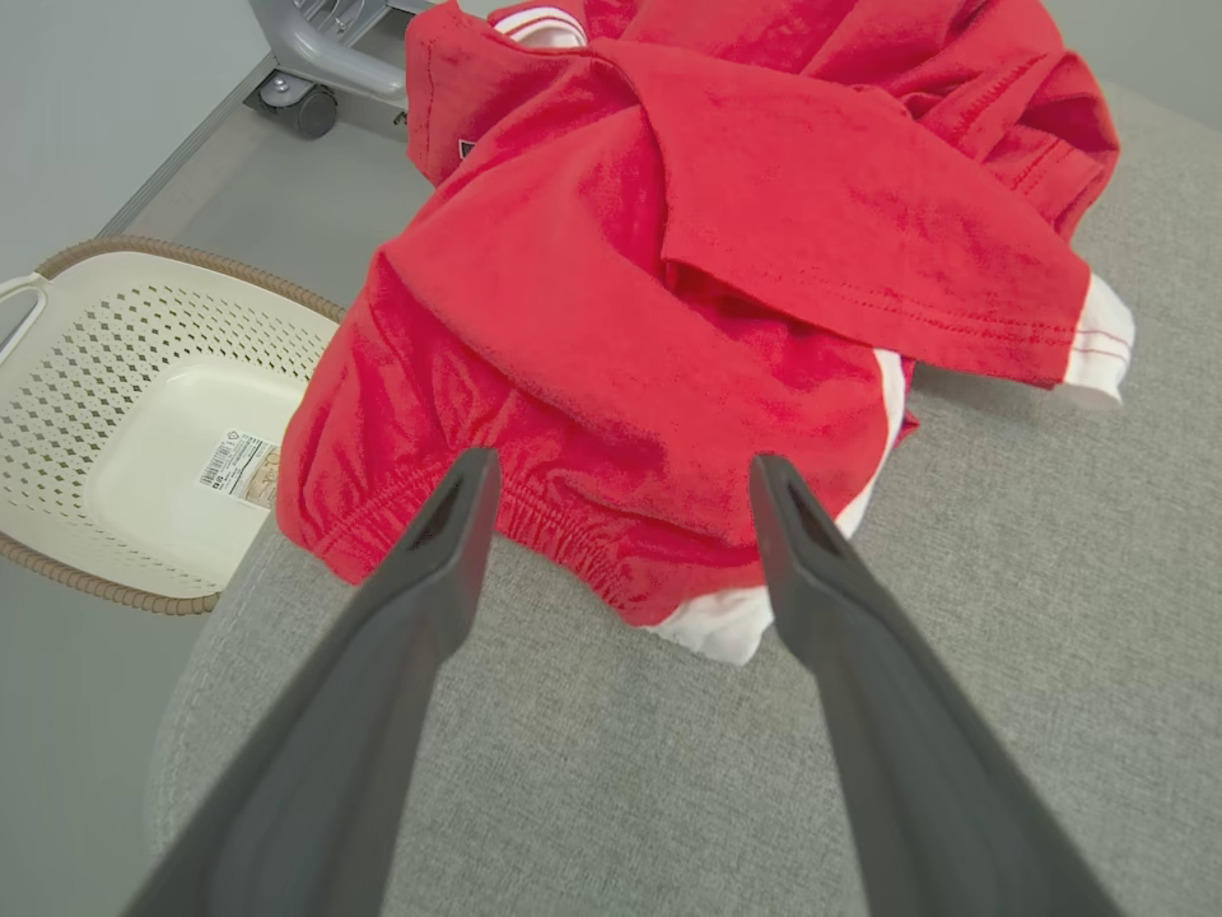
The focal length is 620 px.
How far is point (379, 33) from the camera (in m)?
0.720
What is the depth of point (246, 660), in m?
0.183
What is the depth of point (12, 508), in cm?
45.3
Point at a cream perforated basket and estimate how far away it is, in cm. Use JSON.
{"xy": [56, 396], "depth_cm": 48.7}
